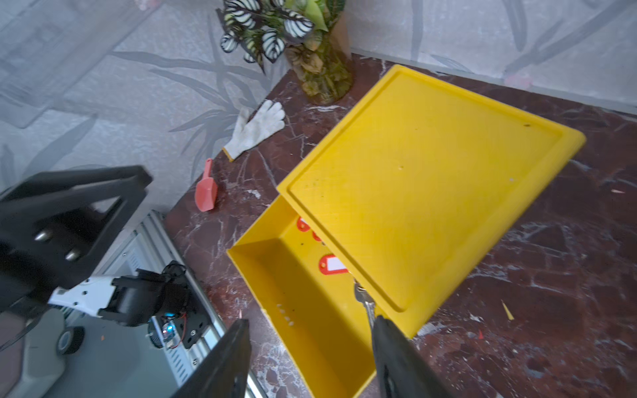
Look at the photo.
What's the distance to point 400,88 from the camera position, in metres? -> 0.256
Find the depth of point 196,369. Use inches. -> 2.7
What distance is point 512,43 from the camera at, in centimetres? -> 42.2
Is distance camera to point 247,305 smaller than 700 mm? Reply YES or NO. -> YES
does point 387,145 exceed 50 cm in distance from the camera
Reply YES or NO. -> NO
